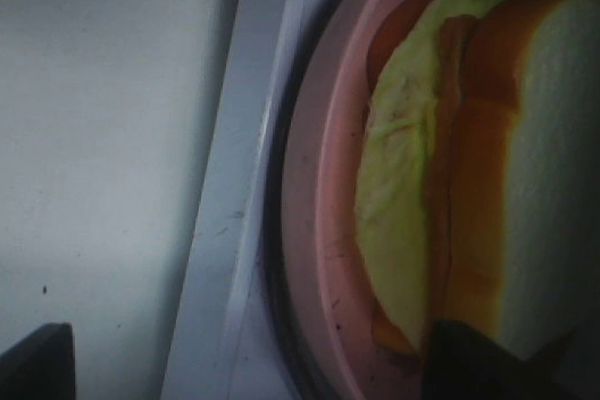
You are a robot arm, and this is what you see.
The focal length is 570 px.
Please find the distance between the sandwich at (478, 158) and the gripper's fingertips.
11.4 cm
